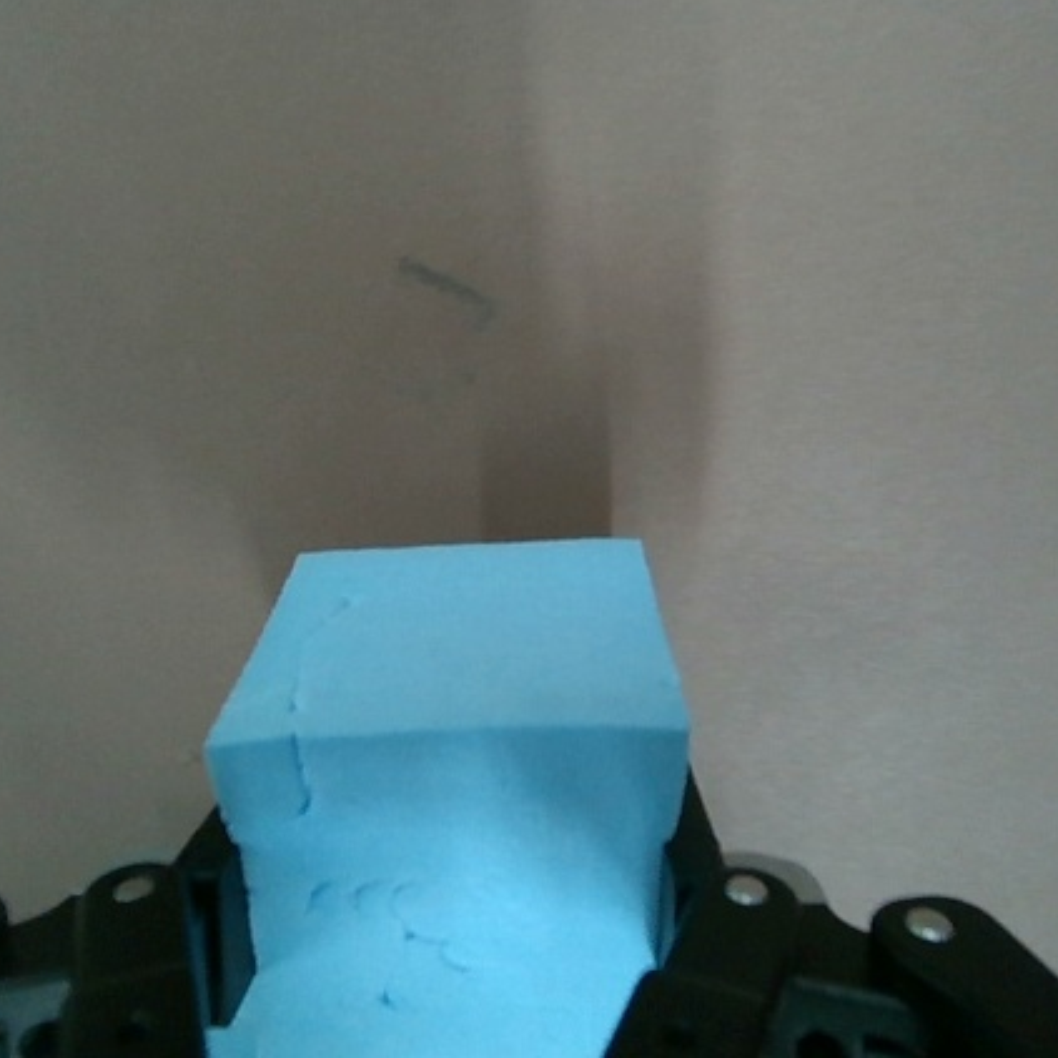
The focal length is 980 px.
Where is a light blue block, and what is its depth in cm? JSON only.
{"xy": [447, 750], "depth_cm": 11.7}
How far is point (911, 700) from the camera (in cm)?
19.6
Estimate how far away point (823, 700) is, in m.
0.198
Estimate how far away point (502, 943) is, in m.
0.126
